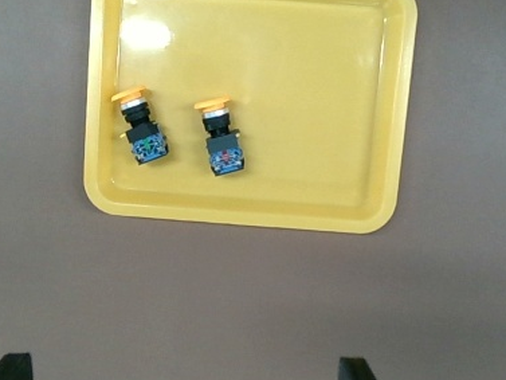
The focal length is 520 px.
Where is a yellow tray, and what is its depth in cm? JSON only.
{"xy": [309, 50], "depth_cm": 56.2}
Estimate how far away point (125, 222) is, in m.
0.587
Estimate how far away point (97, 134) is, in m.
0.549
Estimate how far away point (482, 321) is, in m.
0.592
